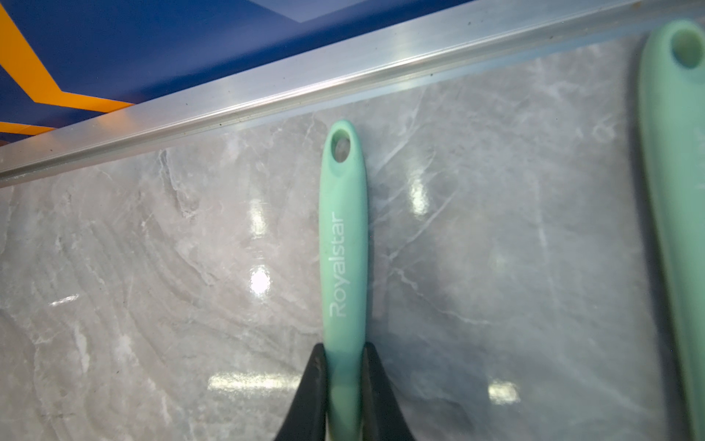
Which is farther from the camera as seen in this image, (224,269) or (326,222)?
(224,269)

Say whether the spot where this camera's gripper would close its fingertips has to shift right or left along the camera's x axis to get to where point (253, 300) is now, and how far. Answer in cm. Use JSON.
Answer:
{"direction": "left", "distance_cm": 4.3}

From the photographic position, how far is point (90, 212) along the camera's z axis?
147mm

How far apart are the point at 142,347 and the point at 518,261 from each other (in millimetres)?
177

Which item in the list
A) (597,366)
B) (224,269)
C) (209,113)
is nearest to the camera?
(597,366)

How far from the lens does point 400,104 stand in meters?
0.106

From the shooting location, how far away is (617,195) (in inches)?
3.31

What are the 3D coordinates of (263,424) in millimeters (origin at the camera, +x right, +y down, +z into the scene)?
(-35, 84, 106)

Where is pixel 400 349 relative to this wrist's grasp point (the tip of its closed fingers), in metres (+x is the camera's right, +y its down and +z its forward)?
(0.021, -0.002, 0.000)

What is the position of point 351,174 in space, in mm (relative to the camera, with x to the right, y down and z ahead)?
(3, -15, 96)

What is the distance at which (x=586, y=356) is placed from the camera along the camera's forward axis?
81mm

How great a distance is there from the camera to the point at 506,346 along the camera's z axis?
0.286 ft

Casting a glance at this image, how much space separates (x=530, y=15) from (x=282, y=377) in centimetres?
18.3

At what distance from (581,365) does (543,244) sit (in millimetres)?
38

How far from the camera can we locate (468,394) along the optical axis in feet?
0.290

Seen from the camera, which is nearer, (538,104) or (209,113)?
(538,104)

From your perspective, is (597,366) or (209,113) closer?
(597,366)

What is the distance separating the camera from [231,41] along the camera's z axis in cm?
13.6

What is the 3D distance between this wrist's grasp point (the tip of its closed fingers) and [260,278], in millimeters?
50

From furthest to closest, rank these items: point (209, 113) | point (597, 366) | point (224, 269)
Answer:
point (209, 113) > point (224, 269) > point (597, 366)

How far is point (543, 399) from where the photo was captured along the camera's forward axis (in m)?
0.083

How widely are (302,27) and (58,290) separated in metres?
0.200

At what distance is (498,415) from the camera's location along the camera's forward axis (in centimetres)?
8.6

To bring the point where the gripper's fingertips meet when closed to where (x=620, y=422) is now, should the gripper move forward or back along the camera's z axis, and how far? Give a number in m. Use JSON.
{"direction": "back", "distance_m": 0.018}

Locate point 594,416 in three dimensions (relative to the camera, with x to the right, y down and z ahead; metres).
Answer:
(0.080, 0.060, 0.079)

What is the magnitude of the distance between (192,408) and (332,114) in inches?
5.64

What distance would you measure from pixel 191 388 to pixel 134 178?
0.109 m
